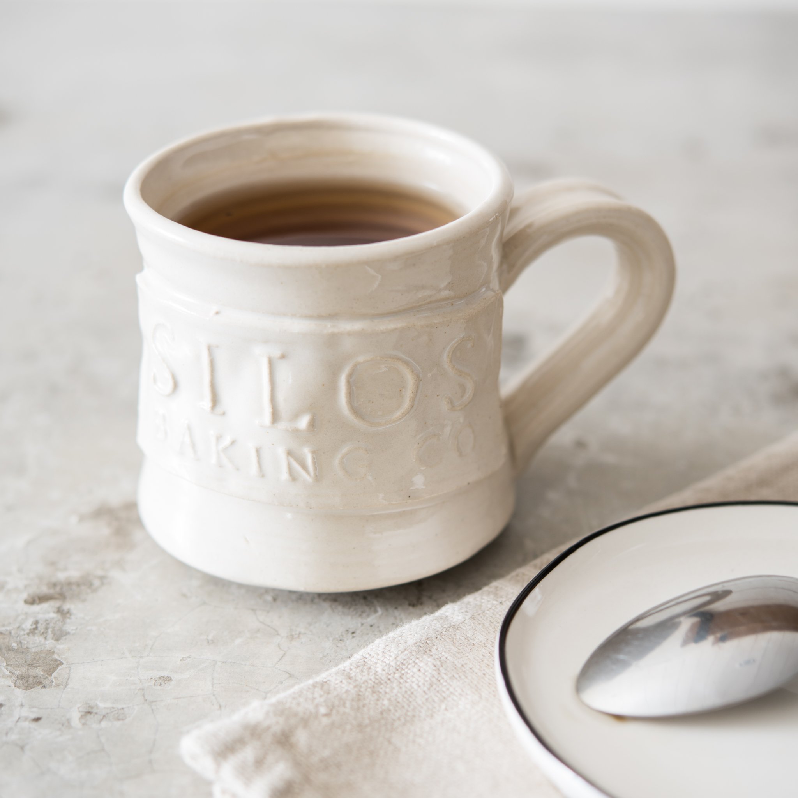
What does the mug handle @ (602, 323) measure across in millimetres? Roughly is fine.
42
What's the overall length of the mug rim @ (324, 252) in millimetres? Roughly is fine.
83
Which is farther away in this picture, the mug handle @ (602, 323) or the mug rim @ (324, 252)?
mug handle
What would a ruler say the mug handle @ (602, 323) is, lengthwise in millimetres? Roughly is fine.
74
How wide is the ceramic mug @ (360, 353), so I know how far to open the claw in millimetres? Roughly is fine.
109
